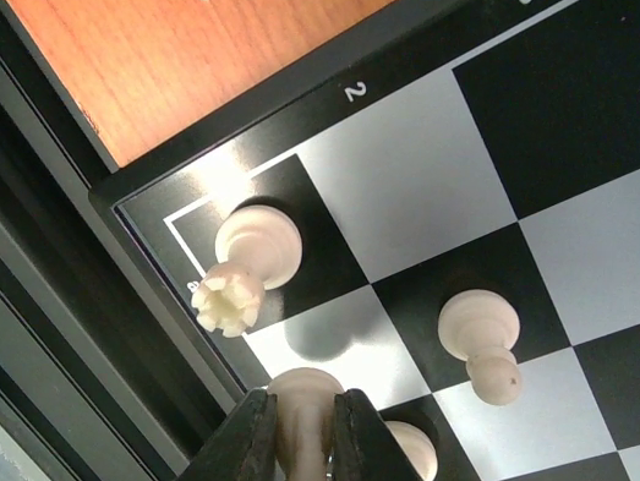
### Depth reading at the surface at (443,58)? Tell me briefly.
0.083m, roughly.

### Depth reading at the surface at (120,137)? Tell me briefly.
0.112m, roughly.

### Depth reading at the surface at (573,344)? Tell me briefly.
0.102m, roughly.

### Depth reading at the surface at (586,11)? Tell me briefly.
0.078m, roughly.

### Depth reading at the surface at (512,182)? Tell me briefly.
0.090m, roughly.

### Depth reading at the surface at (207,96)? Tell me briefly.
0.106m, roughly.

